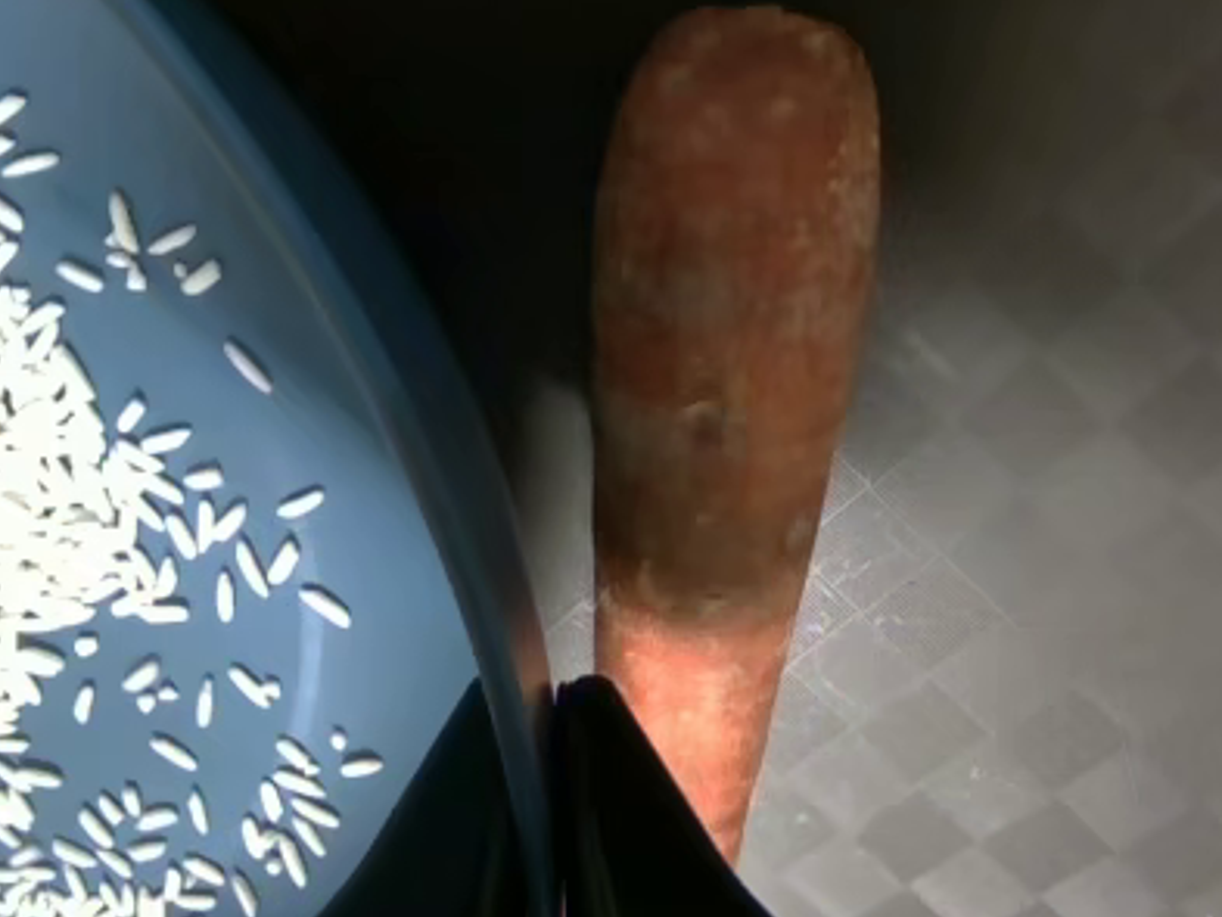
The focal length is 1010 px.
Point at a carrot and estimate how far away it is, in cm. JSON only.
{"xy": [741, 188], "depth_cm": 9.0}
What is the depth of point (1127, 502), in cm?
11.8
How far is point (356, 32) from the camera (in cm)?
11.5
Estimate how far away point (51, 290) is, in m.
0.120
